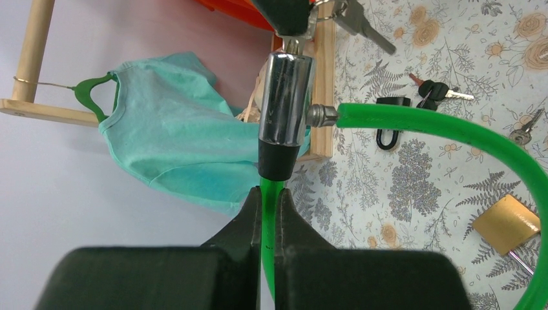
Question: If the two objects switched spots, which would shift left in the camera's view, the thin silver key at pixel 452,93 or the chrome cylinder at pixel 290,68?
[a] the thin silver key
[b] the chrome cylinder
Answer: [a]

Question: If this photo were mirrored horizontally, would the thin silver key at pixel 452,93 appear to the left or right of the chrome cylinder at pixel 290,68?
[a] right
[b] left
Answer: [b]

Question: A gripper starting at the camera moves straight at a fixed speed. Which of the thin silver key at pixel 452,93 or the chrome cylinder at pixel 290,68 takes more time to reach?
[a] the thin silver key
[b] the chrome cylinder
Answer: [a]

